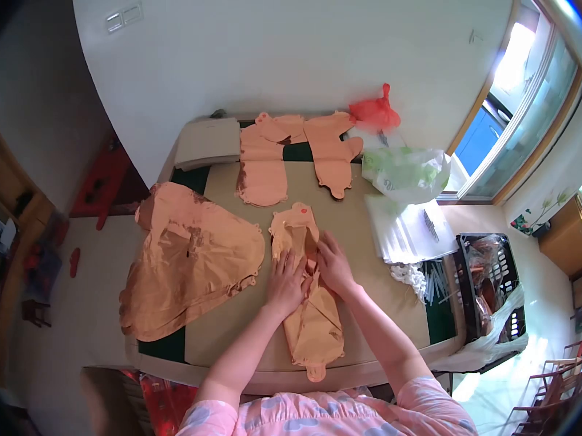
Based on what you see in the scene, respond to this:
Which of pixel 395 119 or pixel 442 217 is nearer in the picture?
pixel 442 217

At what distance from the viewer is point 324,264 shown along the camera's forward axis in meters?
0.496

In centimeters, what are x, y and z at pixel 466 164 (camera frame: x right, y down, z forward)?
(192.8, -58.8, 184.6)

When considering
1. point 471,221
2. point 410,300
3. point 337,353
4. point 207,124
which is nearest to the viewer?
point 337,353

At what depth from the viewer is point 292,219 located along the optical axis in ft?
1.916

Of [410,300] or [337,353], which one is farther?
[410,300]

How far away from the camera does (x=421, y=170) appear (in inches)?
25.08

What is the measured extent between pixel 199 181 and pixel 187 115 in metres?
0.446

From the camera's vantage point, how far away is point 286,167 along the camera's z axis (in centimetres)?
70.0

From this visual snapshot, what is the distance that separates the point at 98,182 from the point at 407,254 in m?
2.303

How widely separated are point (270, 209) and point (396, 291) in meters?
0.401

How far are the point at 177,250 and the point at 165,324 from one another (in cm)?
19.6

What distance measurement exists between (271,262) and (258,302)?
100 millimetres

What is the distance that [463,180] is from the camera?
1.869 metres

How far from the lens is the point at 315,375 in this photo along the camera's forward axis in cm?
39.7

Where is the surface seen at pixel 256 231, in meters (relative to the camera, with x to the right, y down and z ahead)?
(-0.089, 0.034, 0.565)

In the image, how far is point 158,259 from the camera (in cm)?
50.3

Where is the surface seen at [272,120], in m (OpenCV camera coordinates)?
(-0.072, -0.380, 0.815)

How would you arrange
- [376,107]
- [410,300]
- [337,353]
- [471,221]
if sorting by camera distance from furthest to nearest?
[471,221] > [376,107] > [410,300] > [337,353]

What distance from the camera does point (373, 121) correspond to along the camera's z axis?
0.824 m

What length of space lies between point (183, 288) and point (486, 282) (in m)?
0.959

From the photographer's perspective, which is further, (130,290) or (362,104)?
(362,104)

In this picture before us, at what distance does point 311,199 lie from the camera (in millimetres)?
630
